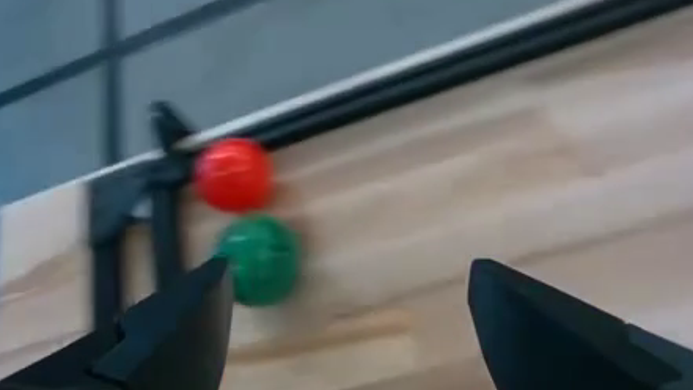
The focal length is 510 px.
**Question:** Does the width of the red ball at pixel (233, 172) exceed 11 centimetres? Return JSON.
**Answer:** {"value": false}

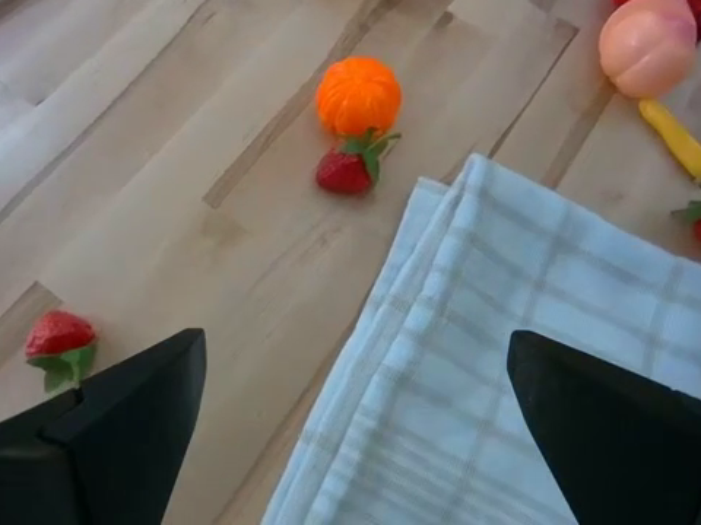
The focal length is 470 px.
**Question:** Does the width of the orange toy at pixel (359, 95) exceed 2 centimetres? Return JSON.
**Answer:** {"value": true}

